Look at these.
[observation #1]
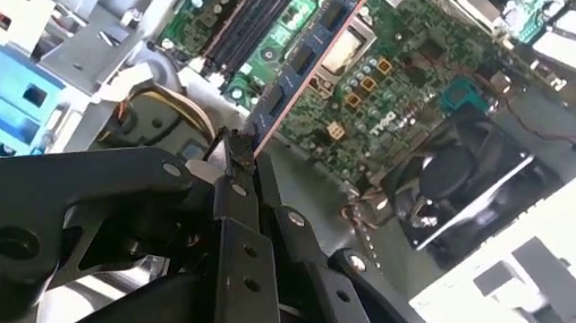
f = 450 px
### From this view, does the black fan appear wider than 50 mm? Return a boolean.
True

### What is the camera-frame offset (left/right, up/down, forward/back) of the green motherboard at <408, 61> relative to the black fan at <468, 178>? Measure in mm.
Left: 8 mm / up: 99 mm / forward: 78 mm

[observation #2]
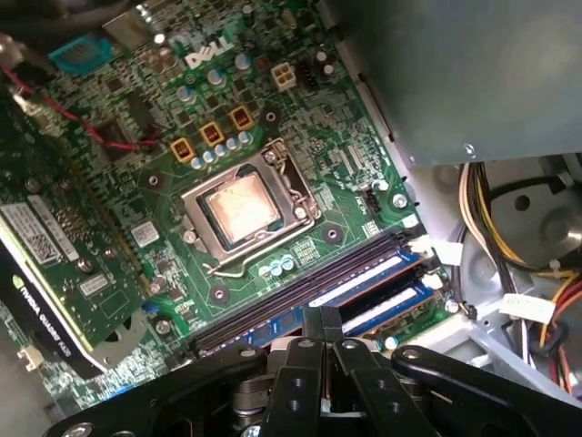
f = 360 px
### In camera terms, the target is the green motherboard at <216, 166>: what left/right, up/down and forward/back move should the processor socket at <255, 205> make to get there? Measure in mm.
Left: 22 mm / up: 22 mm / back: 1 mm

